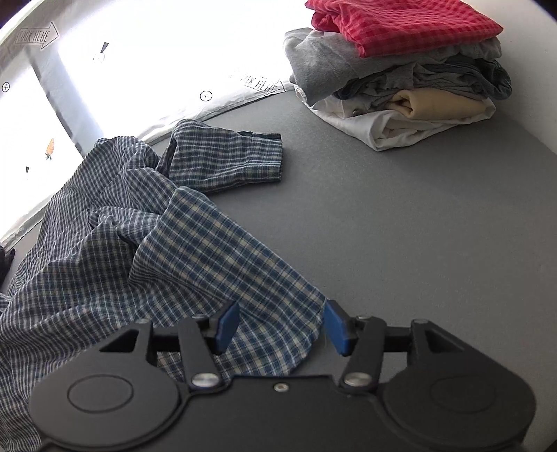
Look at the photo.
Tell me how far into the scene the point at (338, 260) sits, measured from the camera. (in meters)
It's roughly 0.230 meters from the lens.
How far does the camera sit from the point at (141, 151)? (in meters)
Depth: 0.338 meters.
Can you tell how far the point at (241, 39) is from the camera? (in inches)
The camera is 17.5 inches from the point at (241, 39).
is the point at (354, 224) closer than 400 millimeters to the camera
Yes
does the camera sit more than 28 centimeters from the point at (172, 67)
Yes
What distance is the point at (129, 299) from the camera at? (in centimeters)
Around 20.9 centimeters.
